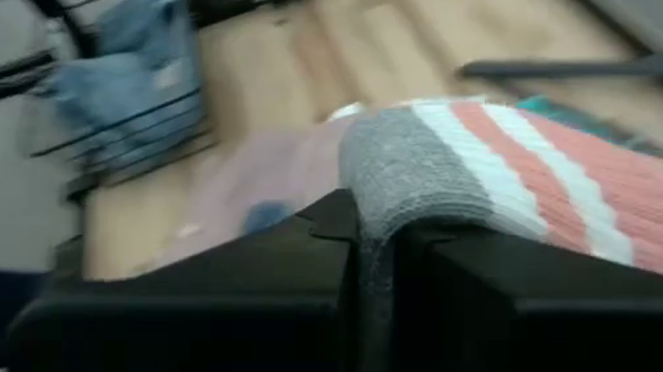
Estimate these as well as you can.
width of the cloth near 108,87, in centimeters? roughly 19.8 cm
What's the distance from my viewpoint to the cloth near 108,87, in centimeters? It's roughly 56.8 cm from the lens.
